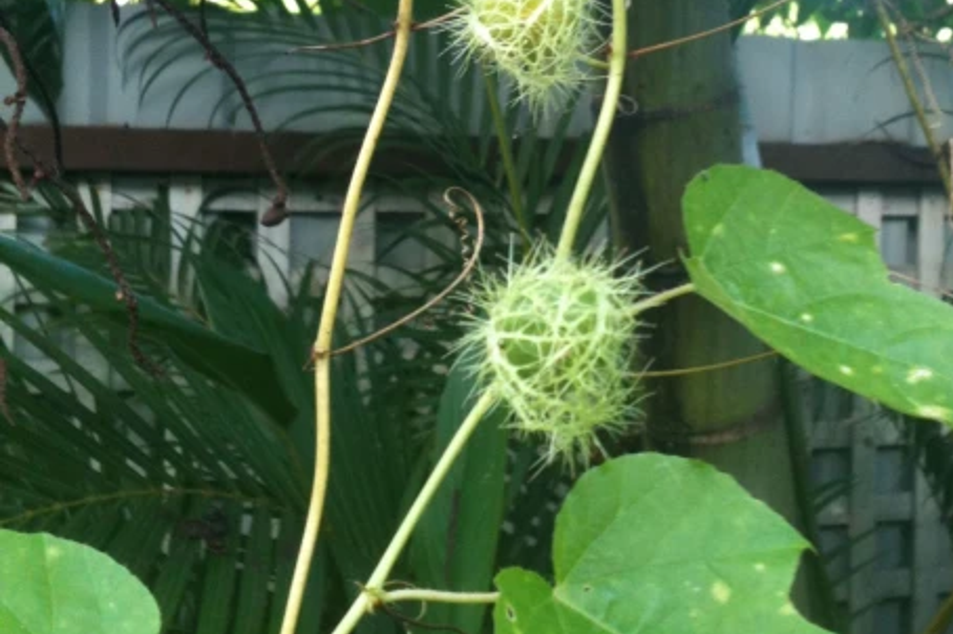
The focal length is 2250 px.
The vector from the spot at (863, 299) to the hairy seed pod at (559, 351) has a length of 6cm.
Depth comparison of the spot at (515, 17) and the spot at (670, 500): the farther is the spot at (515, 17).
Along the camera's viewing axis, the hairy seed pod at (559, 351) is 42cm out.
